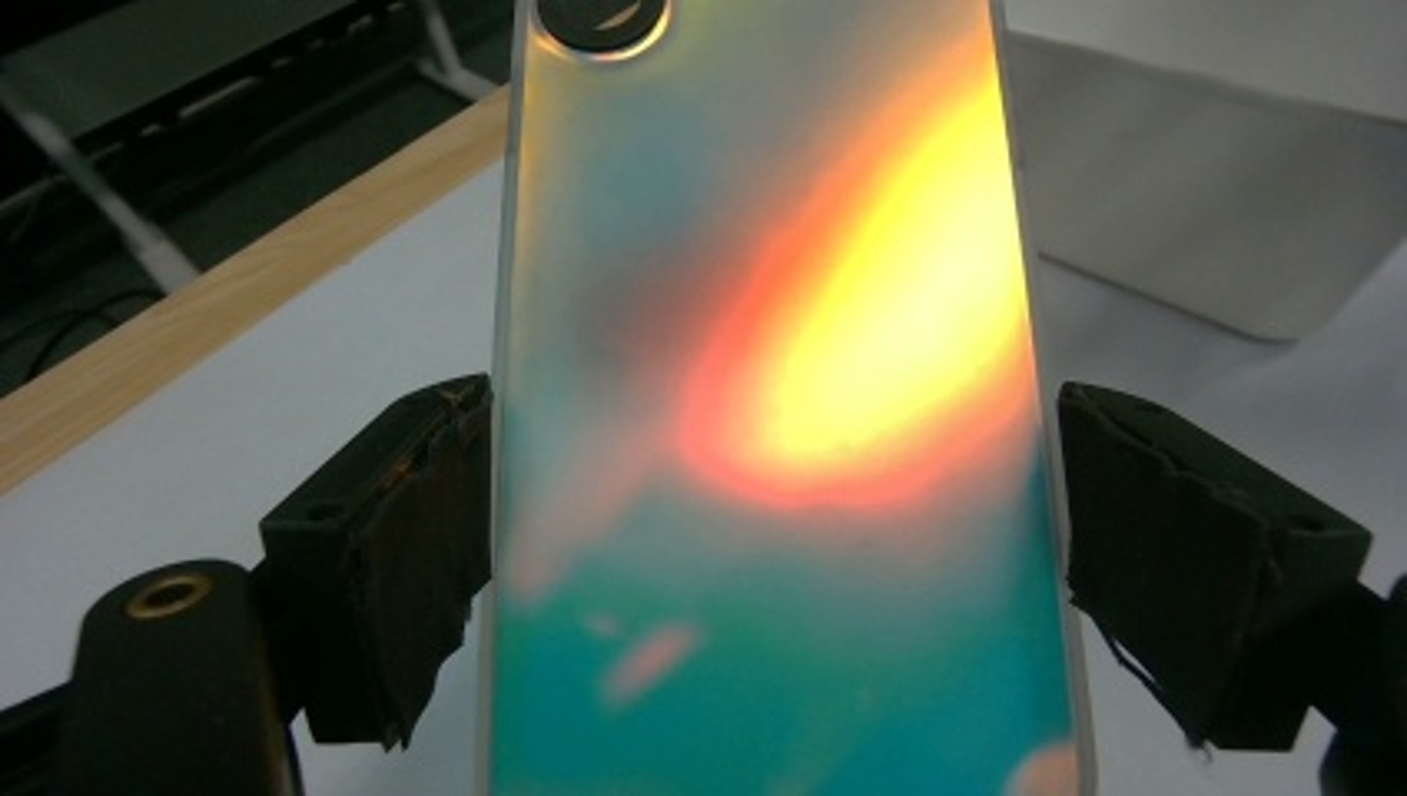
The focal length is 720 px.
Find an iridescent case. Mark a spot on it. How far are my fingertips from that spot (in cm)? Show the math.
Where the fingertips would meet: pixel (764, 446), depth ≈ 11.4 cm
Iridescent case: pixel (778, 618), depth ≈ 8.5 cm
Forward = object depth - fingertip depth = 8.5 - 11.4 = -2.9 cm
Right of the fingertips ≈ -0.1 cm
Down from the fingertips ≈ 1.9 cm
Straight-line distance = sqrt(forward^2 + right^2 + down^2) = sqrt((-2.9)^2 + (-0.1)^2 + 1.9^2) = 3.5 cm
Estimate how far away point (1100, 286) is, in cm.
29.6
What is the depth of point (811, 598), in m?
0.086
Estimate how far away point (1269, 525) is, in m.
0.061
